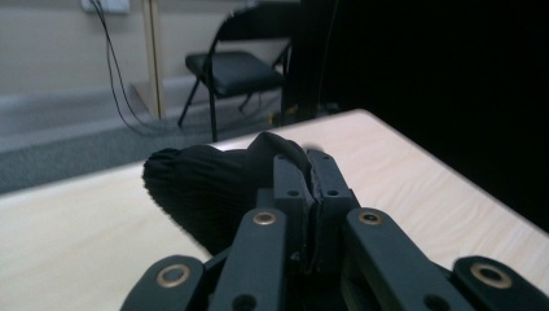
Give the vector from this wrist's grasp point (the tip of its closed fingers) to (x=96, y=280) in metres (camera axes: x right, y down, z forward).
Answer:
(-0.202, 0.127, 0.187)

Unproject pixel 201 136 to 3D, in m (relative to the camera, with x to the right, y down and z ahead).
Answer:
(-0.404, -0.105, 1.547)

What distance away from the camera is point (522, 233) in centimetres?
47.8

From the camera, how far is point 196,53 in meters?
1.38

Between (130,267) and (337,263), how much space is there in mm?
311

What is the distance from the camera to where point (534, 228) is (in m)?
0.49

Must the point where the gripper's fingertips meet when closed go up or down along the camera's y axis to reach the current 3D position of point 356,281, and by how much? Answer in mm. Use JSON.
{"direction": "down", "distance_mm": 25}

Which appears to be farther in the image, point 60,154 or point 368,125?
point 60,154

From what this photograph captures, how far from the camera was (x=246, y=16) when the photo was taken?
1053 mm

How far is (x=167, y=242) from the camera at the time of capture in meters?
0.35

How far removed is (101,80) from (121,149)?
333 mm

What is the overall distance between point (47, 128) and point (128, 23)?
64.7 cm

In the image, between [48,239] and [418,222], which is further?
[418,222]

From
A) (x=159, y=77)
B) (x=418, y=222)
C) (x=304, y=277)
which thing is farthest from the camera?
(x=159, y=77)

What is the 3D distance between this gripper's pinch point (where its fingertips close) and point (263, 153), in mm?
17

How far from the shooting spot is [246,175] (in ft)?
0.36

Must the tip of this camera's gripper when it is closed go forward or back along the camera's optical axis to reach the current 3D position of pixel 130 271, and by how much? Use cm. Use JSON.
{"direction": "forward", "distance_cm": 20.0}

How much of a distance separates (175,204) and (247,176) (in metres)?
0.04

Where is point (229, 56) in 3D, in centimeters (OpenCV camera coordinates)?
(-23.1, -51.2, 144.5)

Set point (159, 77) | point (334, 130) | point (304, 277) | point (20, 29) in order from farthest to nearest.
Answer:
1. point (159, 77)
2. point (20, 29)
3. point (334, 130)
4. point (304, 277)

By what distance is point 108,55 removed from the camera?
126.2 centimetres

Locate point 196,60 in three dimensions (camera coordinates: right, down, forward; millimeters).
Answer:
(-371, -450, 1322)

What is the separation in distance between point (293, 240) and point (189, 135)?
1534mm

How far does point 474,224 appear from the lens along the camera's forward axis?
0.47 m

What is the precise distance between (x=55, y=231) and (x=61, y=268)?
54mm

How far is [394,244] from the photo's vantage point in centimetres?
6.1
